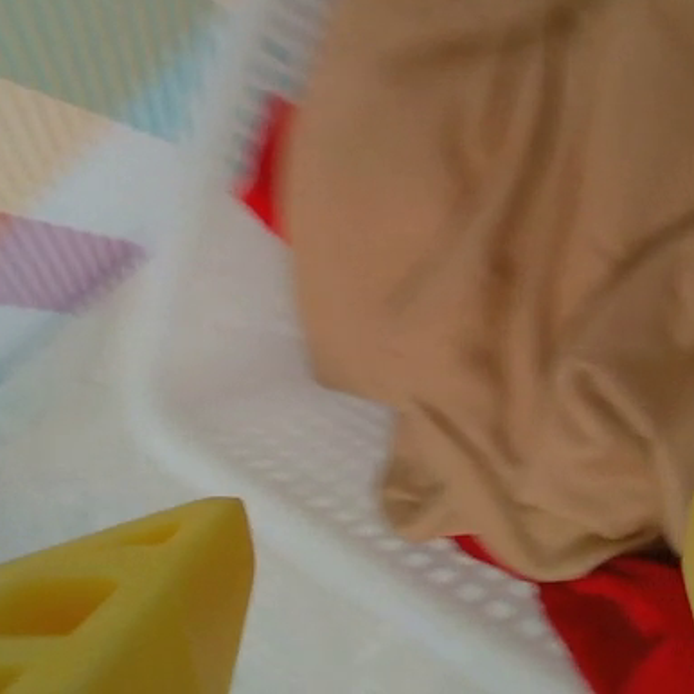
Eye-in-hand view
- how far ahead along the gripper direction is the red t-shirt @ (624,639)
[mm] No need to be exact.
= 49
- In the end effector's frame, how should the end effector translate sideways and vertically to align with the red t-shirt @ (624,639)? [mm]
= 41 right, 89 down
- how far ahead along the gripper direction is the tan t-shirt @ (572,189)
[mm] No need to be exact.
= 110
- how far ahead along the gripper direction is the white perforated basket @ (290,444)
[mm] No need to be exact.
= 147
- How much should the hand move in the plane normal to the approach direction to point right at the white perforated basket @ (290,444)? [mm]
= 66 left, 112 down
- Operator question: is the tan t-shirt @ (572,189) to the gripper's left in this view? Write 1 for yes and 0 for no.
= 0
